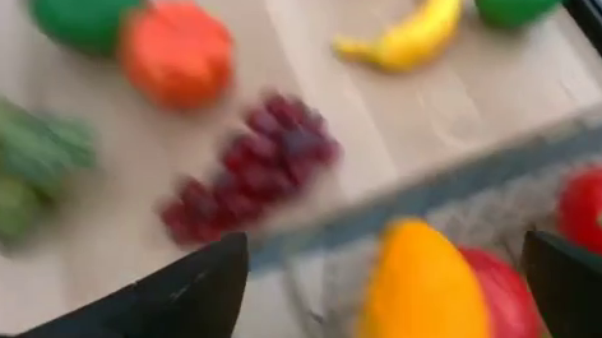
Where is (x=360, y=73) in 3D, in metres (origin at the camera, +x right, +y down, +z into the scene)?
(0.052, -0.082, 0.353)

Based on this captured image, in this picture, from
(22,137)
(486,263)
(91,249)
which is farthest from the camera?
(91,249)

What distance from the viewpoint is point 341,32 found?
0.371 m

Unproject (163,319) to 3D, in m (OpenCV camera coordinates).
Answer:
(-0.022, 0.025, 0.069)

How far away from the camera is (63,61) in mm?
342

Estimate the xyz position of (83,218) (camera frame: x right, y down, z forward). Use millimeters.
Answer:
(-144, 33, 290)

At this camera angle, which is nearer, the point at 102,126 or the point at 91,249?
the point at 91,249

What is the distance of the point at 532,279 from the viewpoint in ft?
0.315

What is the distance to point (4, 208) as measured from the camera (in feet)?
0.849

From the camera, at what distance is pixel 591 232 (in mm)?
210

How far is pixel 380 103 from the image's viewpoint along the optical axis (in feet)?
1.118

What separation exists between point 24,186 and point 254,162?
0.447ft

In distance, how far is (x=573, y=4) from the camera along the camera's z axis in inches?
15.46

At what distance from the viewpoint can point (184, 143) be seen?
31.7 centimetres

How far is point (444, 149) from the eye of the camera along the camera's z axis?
0.325m

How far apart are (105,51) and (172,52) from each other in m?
0.072

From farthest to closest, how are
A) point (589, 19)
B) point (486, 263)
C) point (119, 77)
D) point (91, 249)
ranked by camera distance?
point (589, 19)
point (119, 77)
point (91, 249)
point (486, 263)

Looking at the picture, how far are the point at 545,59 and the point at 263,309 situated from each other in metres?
0.340

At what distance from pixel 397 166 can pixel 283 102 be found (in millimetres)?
100

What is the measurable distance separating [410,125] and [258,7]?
0.174m

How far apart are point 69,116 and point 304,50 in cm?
18.9

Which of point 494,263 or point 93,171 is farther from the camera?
point 93,171

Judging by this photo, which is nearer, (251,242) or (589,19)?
(251,242)
